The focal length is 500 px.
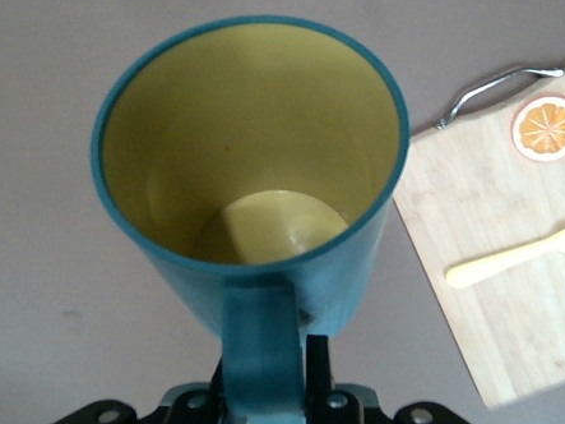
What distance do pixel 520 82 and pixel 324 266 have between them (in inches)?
15.07

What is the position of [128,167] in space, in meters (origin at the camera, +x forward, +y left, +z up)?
(0.139, 0.043, 0.012)

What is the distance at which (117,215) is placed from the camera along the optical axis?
0.381ft

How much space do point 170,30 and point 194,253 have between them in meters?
0.270

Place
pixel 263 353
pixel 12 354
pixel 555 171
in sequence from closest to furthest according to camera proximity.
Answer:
pixel 263 353 < pixel 555 171 < pixel 12 354

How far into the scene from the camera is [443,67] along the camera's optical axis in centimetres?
41.6

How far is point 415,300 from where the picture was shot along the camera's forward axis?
1.680 ft

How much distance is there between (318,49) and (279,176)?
72 millimetres

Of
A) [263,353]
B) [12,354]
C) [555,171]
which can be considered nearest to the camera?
[263,353]

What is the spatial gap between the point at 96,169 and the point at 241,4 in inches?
12.64

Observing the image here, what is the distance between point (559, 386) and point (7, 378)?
622 mm

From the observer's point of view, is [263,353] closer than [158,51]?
Yes

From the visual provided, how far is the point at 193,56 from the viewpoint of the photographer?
0.468 feet

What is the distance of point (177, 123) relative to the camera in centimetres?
15.7

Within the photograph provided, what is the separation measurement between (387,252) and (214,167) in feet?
1.097

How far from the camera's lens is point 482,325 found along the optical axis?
1.676 ft

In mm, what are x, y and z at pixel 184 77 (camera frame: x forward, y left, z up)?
(146, 29, 40)

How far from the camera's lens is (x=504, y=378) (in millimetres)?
542

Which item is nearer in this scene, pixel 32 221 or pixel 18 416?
pixel 32 221

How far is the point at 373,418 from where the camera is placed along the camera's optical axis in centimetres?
11.9

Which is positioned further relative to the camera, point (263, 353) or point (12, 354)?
point (12, 354)

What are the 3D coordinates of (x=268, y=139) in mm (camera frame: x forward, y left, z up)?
(182, 5, 27)

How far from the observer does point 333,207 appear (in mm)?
208
